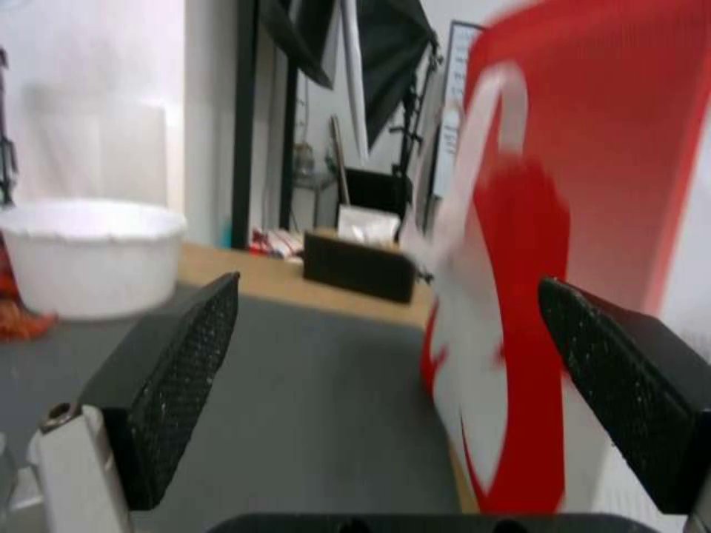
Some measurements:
Taking the surface at 473,503 as the reference, how far behind it is the surface at 251,311 in depth? (in centimeters) 28
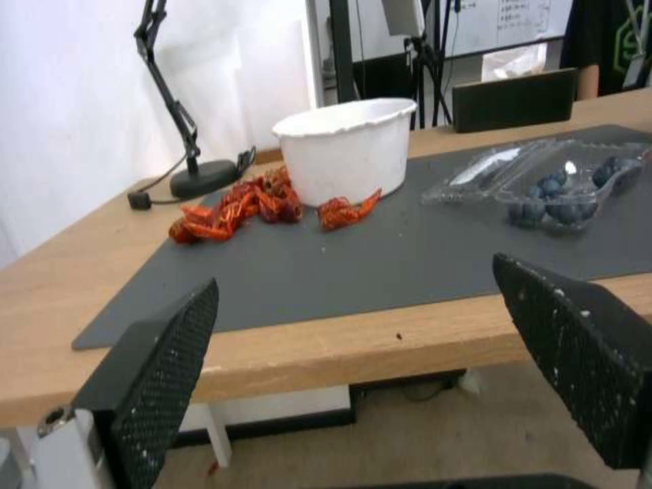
Taking the surface at 408,289 as the reference, how far behind it is the surface at 87,39 in depth? (in centimeters) 49
